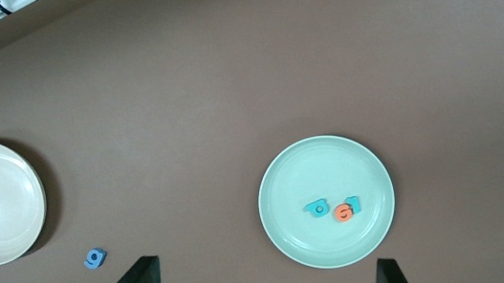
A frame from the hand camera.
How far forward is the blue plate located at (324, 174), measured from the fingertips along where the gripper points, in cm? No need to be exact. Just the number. 39
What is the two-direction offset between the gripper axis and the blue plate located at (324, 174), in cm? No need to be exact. right: 6, down: 5
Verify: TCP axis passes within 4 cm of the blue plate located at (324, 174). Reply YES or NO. NO
